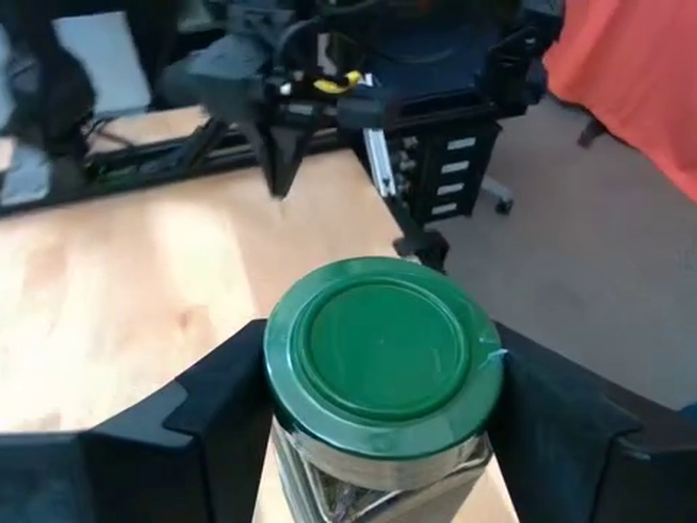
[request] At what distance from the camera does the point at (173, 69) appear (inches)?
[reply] 14.5 inches
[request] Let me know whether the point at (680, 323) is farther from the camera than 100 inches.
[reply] nope
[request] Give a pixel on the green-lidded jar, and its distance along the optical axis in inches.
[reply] (379, 362), 3.4 inches
